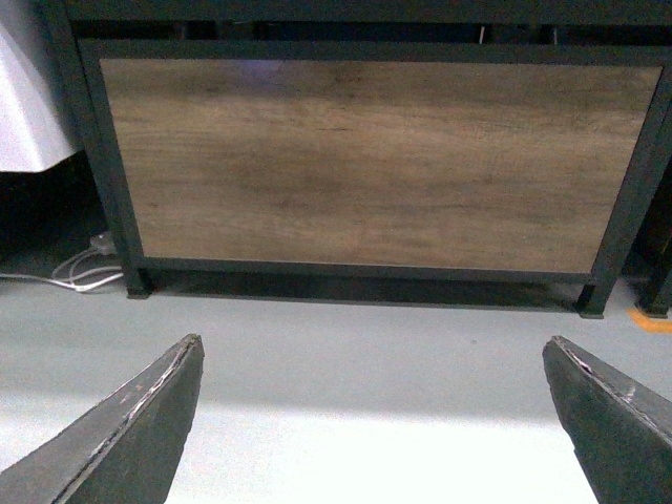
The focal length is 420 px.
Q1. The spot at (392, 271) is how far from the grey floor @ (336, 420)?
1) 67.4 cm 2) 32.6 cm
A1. 2)

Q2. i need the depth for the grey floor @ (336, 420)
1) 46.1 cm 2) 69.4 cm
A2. 2)

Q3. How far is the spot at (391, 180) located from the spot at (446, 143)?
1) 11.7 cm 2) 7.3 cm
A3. 1)

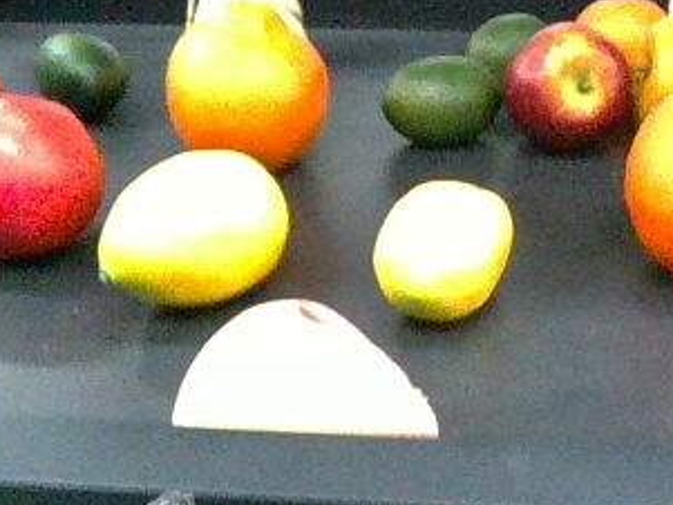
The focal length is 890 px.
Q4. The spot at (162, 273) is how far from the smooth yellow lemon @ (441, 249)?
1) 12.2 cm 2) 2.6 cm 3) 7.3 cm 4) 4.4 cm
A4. 1)

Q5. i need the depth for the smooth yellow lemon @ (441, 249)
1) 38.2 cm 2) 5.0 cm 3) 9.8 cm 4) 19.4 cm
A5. 1)

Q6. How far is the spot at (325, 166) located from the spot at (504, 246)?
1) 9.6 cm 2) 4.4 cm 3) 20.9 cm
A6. 3)

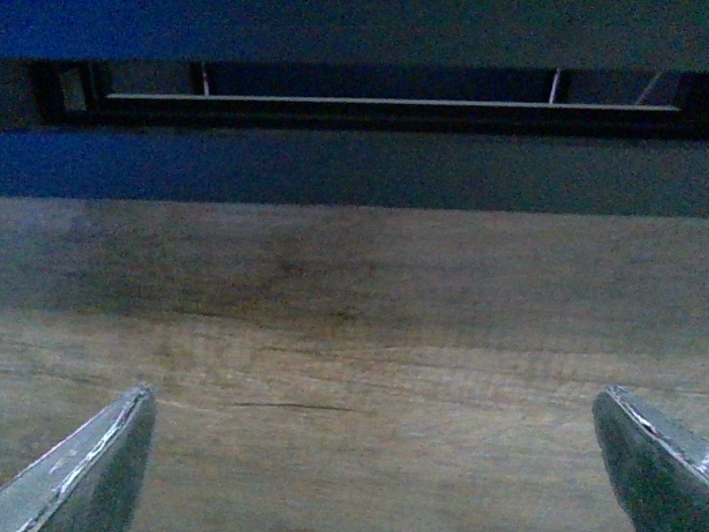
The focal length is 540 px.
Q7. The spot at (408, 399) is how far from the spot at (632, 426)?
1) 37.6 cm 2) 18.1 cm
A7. 2)

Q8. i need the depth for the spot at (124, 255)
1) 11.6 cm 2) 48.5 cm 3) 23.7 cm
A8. 3)

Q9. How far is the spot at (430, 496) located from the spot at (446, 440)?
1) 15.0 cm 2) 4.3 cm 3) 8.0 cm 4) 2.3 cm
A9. 2)

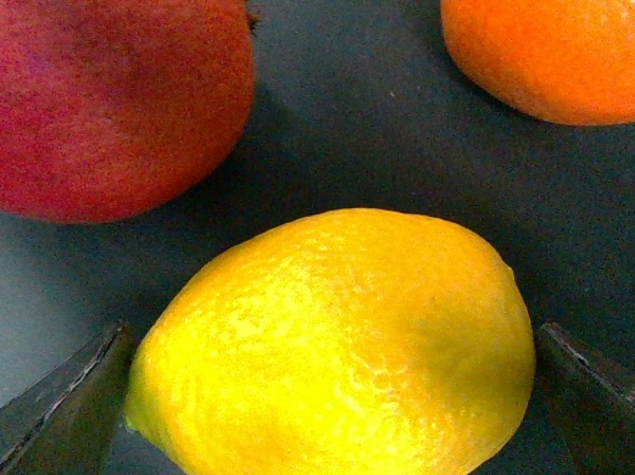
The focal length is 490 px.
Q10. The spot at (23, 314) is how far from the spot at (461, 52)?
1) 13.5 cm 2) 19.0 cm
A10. 1)

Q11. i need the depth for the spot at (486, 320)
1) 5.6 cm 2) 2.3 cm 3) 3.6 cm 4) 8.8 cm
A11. 4)

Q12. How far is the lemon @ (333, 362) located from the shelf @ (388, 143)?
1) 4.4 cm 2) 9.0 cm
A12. 2)

